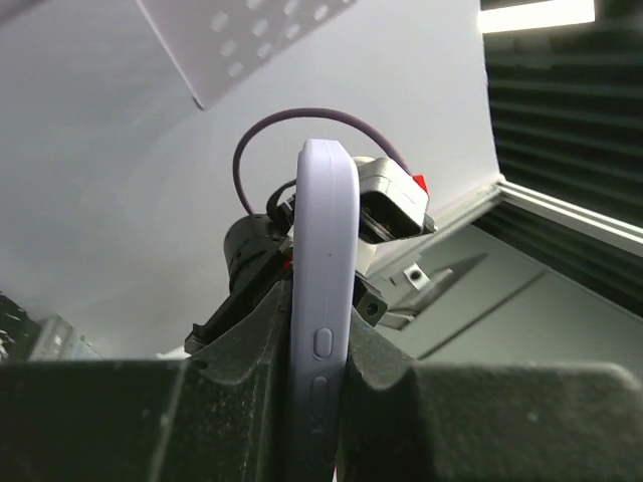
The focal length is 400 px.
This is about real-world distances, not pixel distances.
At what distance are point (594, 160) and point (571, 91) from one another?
16.13 inches

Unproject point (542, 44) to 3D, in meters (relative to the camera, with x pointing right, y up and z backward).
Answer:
(1.280, 1.121, -2.181)

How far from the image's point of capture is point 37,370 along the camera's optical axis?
0.033m

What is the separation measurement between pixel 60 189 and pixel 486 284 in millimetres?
3188

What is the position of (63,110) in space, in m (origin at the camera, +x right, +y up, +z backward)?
(-0.368, 0.196, -0.571)

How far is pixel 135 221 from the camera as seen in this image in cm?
67.7

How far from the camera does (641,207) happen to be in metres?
2.087

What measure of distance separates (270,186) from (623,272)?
2695mm

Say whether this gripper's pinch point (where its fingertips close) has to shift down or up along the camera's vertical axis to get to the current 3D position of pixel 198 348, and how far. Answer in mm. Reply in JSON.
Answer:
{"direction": "down", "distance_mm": 39}

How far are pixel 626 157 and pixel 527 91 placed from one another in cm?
68.9

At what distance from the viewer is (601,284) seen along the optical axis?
8.740ft

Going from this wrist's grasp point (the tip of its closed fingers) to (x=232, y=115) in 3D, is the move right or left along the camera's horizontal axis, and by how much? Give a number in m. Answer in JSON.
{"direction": "left", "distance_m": 0.133}

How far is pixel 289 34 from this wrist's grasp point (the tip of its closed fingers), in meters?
0.435

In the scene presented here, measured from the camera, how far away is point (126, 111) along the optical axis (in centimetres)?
59.7

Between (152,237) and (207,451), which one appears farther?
(152,237)

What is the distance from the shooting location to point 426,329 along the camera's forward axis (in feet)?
10.198

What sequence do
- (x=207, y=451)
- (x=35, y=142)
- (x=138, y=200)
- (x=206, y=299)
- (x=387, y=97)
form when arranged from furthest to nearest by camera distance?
(x=206, y=299) → (x=387, y=97) → (x=138, y=200) → (x=35, y=142) → (x=207, y=451)

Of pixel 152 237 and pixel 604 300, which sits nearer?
pixel 152 237

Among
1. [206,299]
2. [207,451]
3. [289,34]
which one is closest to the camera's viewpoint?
[207,451]

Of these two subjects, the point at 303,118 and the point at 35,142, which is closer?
the point at 35,142

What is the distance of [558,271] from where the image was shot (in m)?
2.996

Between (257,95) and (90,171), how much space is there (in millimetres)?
292

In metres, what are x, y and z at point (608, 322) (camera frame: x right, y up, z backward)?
(1.960, -0.524, -2.588)

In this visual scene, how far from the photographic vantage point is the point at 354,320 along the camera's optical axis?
0.103 m

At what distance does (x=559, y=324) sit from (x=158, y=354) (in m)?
2.799

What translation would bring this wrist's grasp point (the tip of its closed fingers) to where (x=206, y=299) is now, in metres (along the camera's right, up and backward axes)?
(-0.217, -0.095, -0.651)

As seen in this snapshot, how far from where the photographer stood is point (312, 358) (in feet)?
0.259
